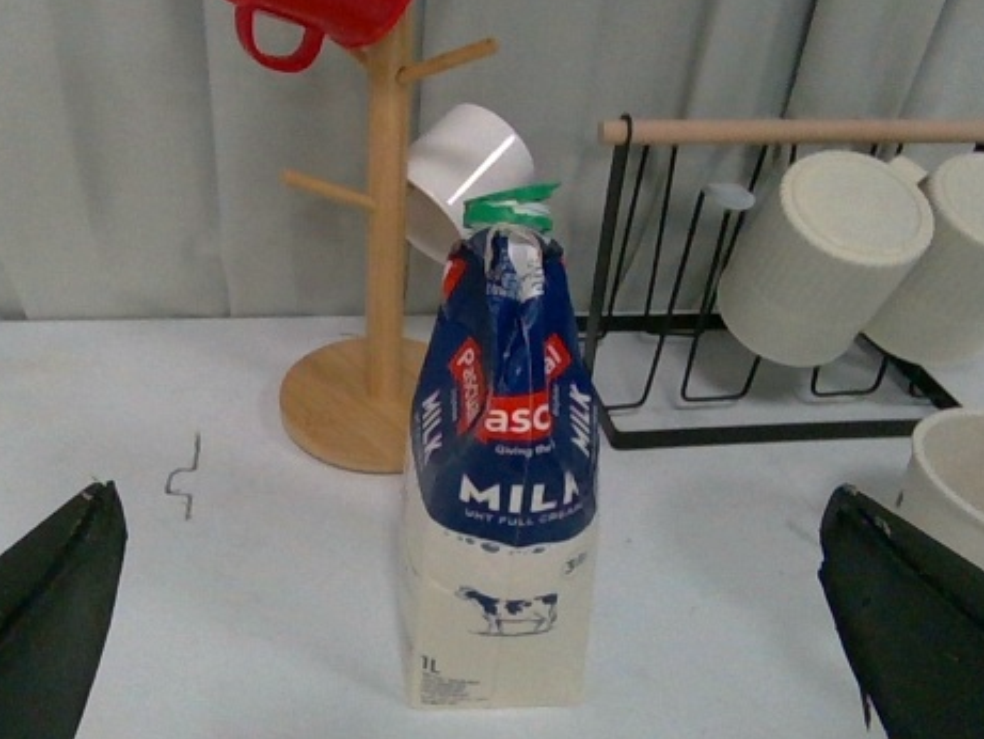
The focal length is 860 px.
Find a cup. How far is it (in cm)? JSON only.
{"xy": [842, 229], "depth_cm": 41.0}
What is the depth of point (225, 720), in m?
0.350
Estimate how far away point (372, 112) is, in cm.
42.4
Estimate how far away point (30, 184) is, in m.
0.523
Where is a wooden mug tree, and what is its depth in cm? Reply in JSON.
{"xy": [348, 394], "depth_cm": 51.9}
